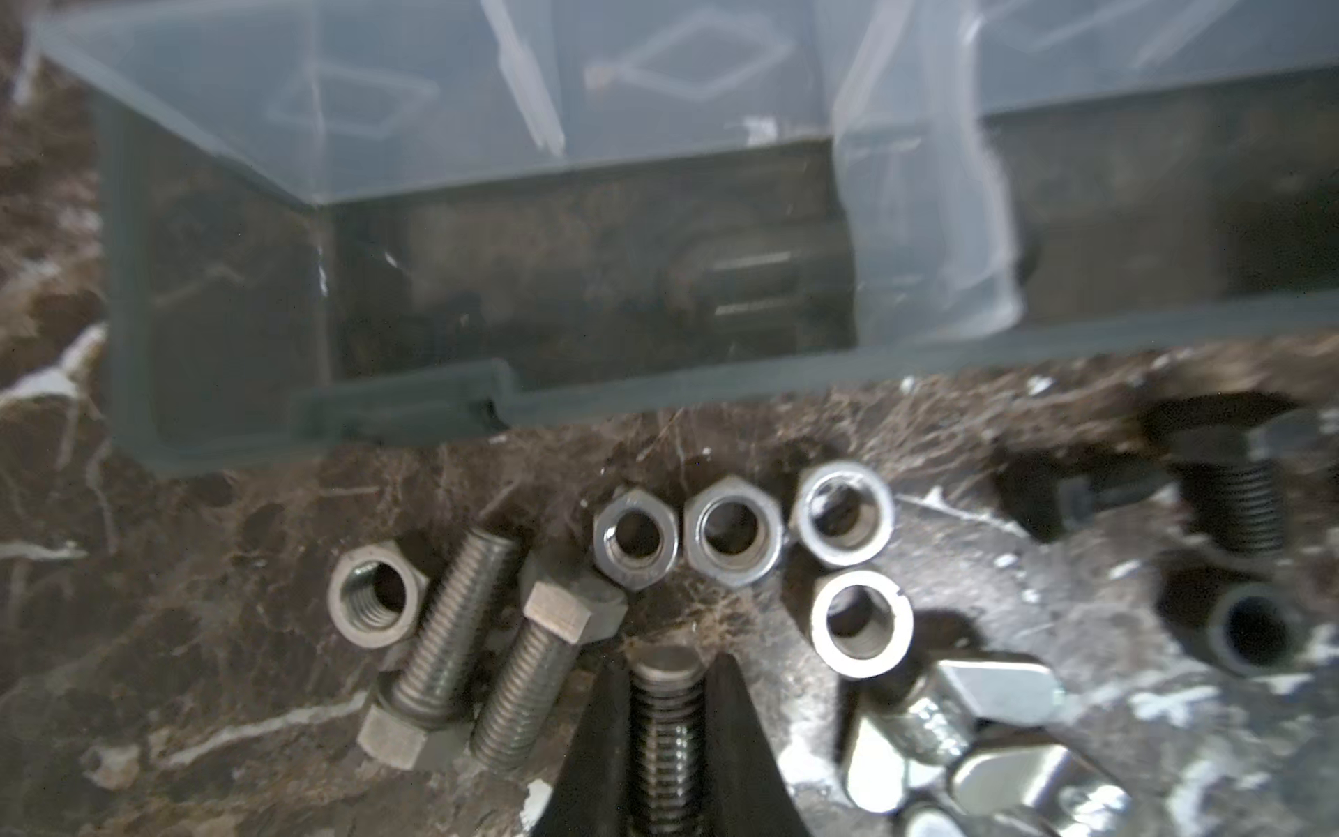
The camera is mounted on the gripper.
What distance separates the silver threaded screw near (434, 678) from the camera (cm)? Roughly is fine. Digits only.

11

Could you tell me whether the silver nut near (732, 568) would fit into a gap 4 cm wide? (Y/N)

Y

